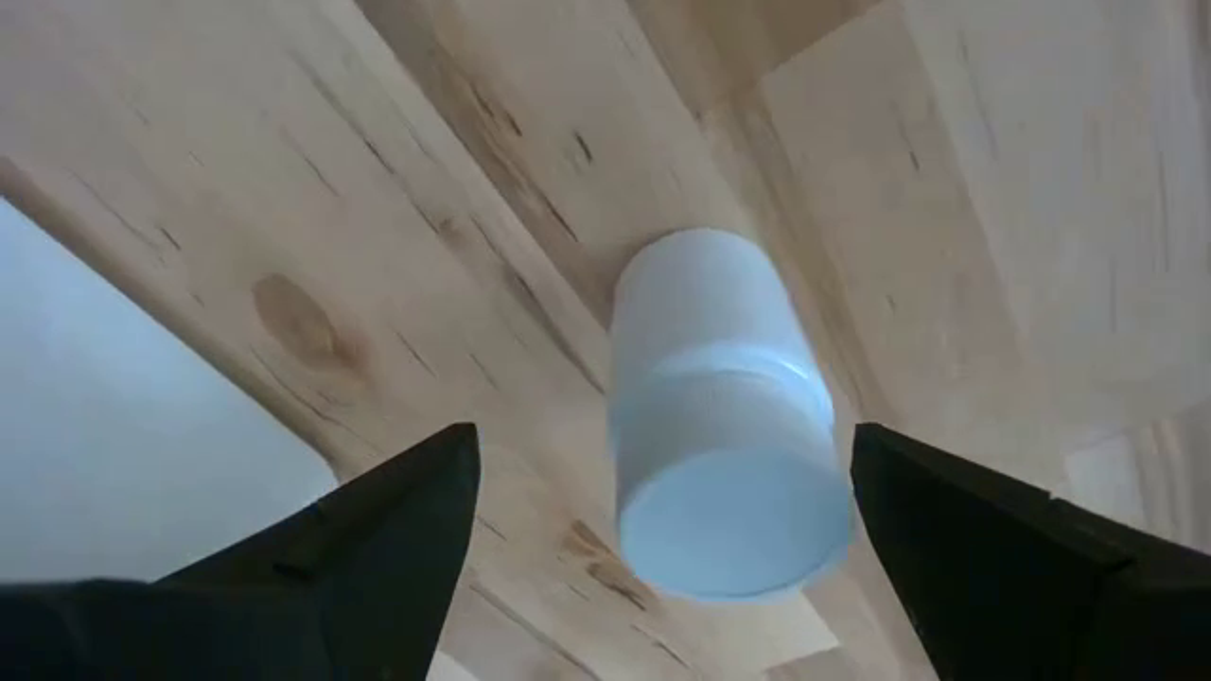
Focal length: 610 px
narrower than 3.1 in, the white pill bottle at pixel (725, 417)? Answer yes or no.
Yes

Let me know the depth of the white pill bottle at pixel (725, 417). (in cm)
8.8

